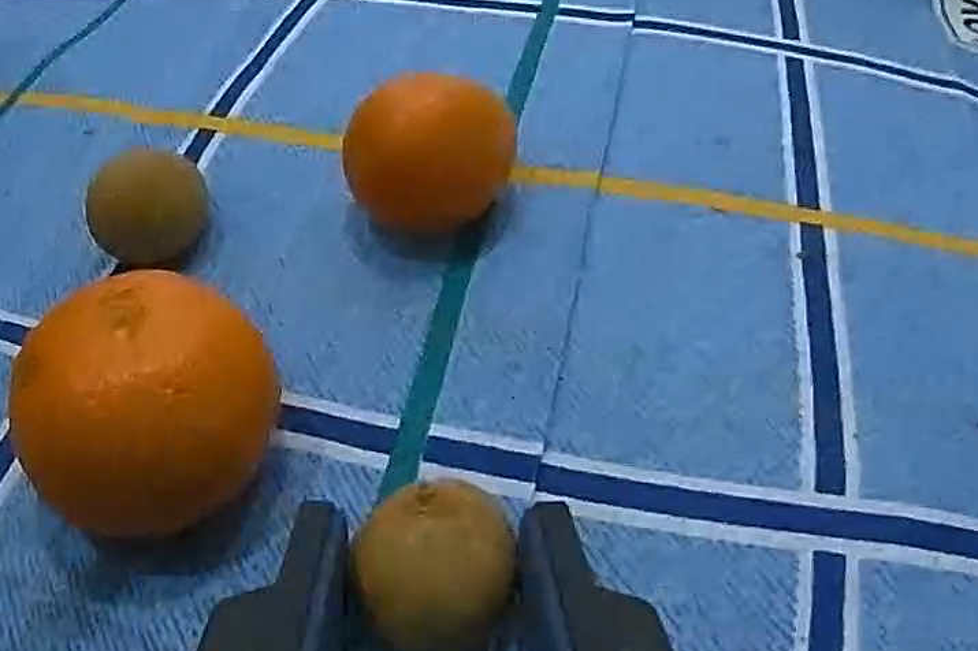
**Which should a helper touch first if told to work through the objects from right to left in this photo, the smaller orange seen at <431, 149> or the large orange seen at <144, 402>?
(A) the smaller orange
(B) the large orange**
(A) the smaller orange

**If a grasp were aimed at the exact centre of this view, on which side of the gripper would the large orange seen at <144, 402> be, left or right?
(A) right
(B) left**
(B) left

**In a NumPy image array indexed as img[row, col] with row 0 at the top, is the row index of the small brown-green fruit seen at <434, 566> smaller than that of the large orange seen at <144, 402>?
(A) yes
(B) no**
(B) no

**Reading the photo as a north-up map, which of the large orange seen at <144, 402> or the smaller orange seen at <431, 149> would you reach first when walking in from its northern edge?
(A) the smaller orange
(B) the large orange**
(A) the smaller orange

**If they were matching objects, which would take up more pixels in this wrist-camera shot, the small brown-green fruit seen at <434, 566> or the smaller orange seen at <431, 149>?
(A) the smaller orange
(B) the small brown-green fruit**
(B) the small brown-green fruit

